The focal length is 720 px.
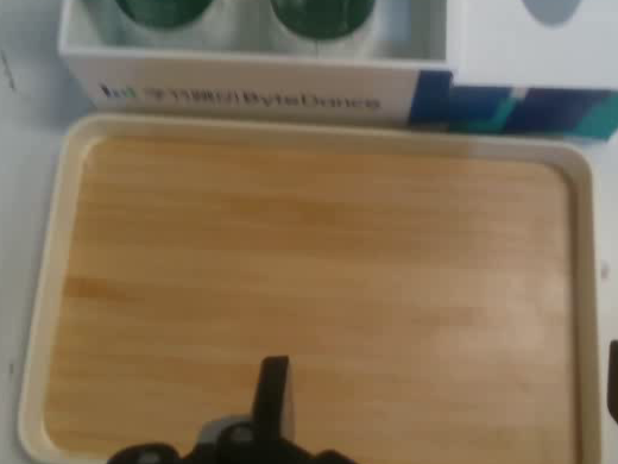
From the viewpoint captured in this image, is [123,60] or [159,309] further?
[159,309]

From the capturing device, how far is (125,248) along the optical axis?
0.409 m

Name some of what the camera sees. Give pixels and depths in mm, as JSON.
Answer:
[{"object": "tray", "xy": [316, 302], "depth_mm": 401}, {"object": "box", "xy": [245, 89], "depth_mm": 381}]

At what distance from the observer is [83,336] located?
1.298 ft

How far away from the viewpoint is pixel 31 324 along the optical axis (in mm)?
391

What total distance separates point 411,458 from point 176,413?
12.8 centimetres

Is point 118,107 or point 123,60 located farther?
point 118,107

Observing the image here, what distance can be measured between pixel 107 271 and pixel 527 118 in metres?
0.250

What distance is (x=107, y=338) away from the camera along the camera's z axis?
395mm

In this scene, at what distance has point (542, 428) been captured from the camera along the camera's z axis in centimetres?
38.4

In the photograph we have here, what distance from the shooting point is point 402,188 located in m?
0.418

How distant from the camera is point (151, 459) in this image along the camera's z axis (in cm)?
12.1

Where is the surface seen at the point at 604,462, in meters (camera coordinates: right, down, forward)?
(0.153, 0.120, 0.372)

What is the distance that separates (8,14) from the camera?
1.476 feet

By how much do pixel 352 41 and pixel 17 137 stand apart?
0.668ft

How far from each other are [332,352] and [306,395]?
2.7 centimetres

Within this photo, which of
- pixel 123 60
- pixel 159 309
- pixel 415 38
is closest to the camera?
pixel 123 60

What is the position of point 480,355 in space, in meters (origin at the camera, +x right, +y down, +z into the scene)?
(0.094, 0.068, 0.394)
